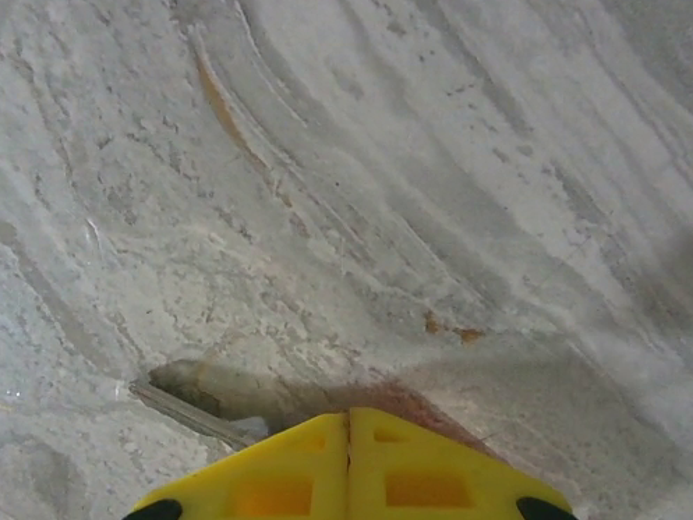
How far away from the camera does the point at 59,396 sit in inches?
4.93

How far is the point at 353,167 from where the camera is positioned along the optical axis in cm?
9.8

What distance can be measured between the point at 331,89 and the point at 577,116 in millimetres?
42

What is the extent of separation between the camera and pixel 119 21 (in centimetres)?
9.5

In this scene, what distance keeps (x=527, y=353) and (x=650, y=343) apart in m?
0.02

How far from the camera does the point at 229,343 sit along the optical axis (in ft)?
0.37

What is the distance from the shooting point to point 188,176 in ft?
0.34

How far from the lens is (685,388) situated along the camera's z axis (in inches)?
4.06

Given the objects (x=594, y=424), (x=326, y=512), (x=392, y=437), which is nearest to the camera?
(x=326, y=512)

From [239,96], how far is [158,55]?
0.055 ft

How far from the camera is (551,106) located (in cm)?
9.0

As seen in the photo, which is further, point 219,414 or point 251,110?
point 219,414

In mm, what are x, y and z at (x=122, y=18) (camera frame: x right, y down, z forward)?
(-40, -44, 95)

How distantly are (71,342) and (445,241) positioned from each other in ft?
0.28

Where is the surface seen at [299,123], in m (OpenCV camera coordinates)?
(-0.009, -0.025, 0.097)

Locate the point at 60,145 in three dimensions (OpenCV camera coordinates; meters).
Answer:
(-0.056, -0.023, 0.105)

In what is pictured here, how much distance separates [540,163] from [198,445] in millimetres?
94

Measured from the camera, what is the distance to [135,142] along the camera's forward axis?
103 millimetres

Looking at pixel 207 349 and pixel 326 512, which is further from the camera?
pixel 207 349

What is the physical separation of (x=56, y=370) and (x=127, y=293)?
2.8cm

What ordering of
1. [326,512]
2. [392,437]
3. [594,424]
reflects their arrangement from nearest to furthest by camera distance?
[326,512], [392,437], [594,424]

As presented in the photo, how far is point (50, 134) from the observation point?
10.5 centimetres
